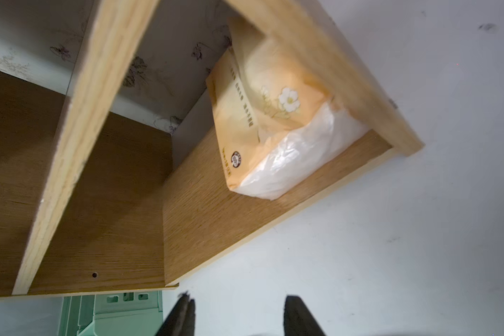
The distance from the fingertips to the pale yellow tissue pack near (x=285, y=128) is 9.9 centimeters.
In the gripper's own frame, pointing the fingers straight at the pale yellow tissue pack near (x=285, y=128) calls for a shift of 3.2 centimeters right and 4.4 centimeters up.
